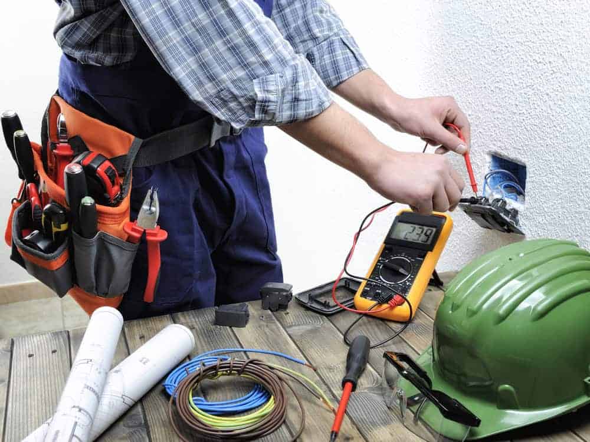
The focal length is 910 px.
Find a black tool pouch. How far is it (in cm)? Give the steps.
Pixel: (39, 260)
Opposite edges: (13, 216), (67, 292)
Apparent size = √((67 − 13)² + (292 − 216)²) = 93 px
Physical size ≈ 13.1 cm
Distance = focal length × physical size ÷ apparent size = 910 × 13.1 ÷ 93 = 128.2 cm
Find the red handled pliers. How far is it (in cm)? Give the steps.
Pixel: (151, 238)
Opposite edges: (147, 191), (151, 302)
Apparent size = √((151 − 147)² + (302 − 191)²) = 111 px
Physical size ≈ 15.5 cm
Distance = focal length × physical size ÷ apparent size = 910 × 15.5 ÷ 111 = 127.1 cm
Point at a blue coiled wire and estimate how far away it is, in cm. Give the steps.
Pixel: (229, 403)
Opposite edges: (164, 380), (305, 363)
Apparent size = √((305 − 164)² + (380 − 363)²) = 142 px
Physical size ≈ 17.4 cm
Distance = focal length × physical size ÷ apparent size = 910 × 17.4 ÷ 142 = 111.5 cm
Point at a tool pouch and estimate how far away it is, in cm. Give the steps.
Pixel: (111, 238)
Opposite edges: (54, 289), (135, 137)
Apparent size = √((135 − 54)² + (289 − 137)²) = 172 px
Physical size ≈ 24.3 cm
Distance = focal length × physical size ÷ apparent size = 910 × 24.3 ÷ 172 = 128.6 cm
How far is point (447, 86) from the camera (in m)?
1.56
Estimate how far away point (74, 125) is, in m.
1.27
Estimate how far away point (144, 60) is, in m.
1.24
